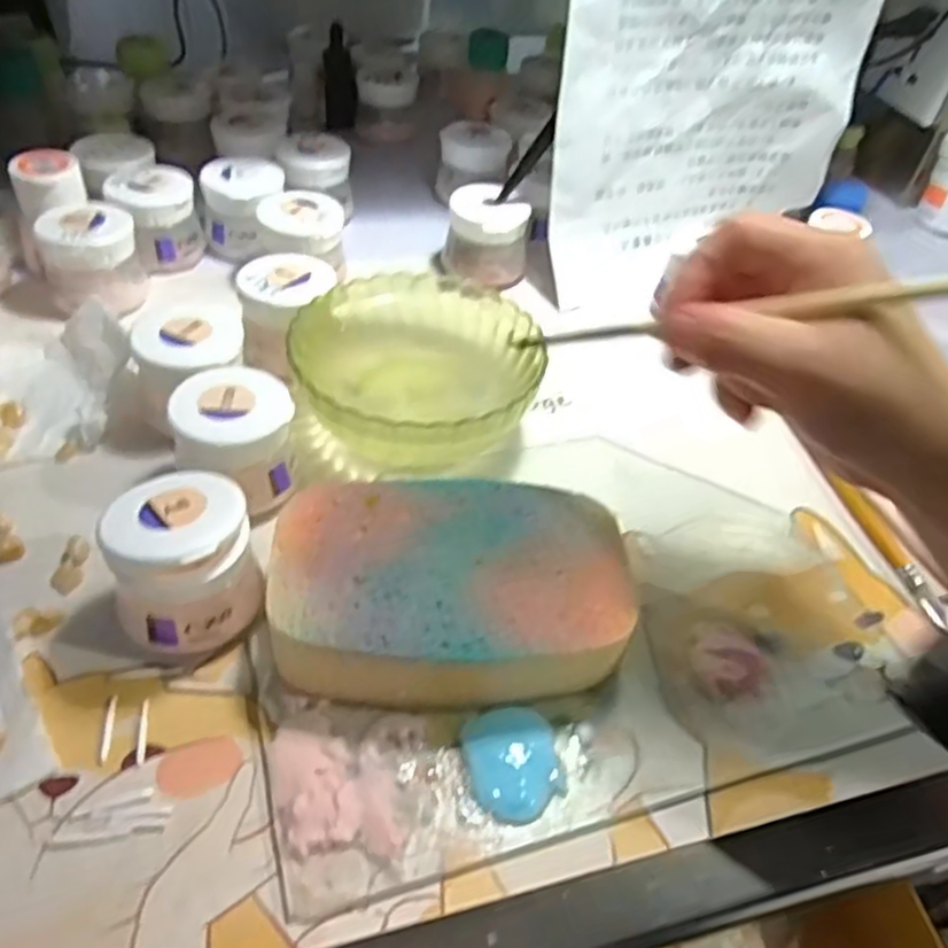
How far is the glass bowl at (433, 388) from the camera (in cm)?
39.8
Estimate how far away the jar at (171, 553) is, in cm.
29.9
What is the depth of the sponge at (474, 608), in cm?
30.9
